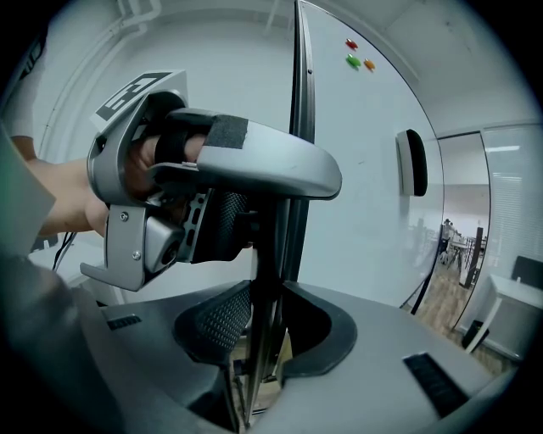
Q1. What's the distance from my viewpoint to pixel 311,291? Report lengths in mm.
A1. 81 mm.

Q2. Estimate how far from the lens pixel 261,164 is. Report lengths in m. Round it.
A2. 0.07 m.

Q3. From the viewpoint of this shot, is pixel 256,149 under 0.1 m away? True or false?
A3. True.

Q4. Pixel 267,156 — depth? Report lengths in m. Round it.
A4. 0.07 m.

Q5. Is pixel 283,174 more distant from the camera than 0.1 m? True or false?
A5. False.

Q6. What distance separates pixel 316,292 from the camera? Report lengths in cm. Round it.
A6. 8 cm.

